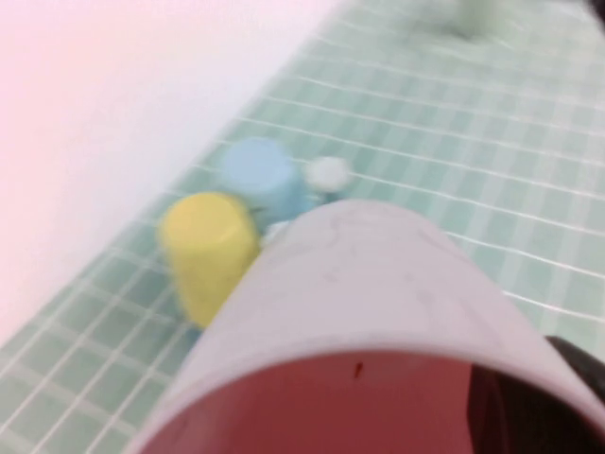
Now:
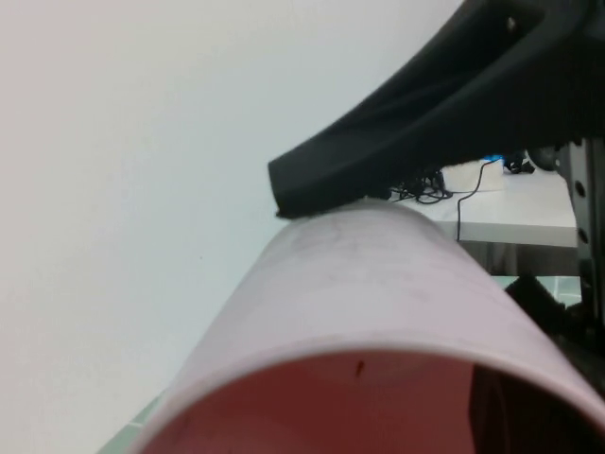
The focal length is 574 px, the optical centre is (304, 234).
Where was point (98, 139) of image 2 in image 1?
out of view
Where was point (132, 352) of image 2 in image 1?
[261, 75]
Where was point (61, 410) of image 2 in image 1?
[214, 118]
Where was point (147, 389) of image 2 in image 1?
[270, 108]
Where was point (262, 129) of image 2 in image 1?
out of view
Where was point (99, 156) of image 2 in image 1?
out of view
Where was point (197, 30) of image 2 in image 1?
out of view
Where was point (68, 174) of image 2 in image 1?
out of view
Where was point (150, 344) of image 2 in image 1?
[274, 70]
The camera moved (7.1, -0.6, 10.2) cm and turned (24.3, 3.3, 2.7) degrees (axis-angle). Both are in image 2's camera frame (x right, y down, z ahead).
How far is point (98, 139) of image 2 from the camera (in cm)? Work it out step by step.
Same point in image 1: out of view, so can't triangulate
Depth by eye ~ 45.1 cm
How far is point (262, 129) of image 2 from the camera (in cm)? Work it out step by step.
Same point in image 1: out of view, so can't triangulate
Depth by eye ~ 63.4 cm
